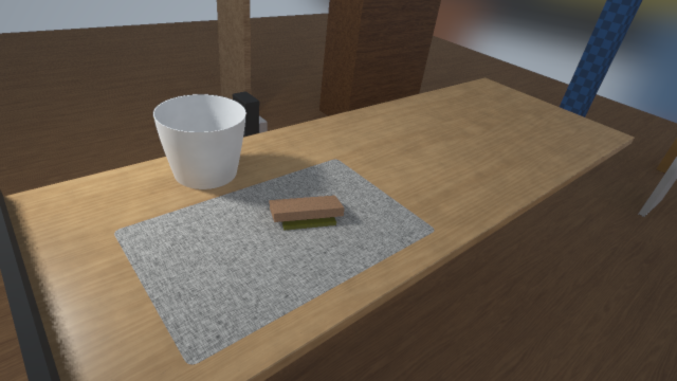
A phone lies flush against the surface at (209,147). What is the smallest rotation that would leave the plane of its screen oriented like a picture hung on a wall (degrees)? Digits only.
7
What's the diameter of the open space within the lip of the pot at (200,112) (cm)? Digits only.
20.0
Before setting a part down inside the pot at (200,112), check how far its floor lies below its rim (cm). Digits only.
16.2
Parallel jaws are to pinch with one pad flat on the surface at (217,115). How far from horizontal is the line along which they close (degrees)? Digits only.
8
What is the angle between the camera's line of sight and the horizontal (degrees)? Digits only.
35
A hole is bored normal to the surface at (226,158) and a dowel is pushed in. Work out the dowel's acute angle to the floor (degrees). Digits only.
10
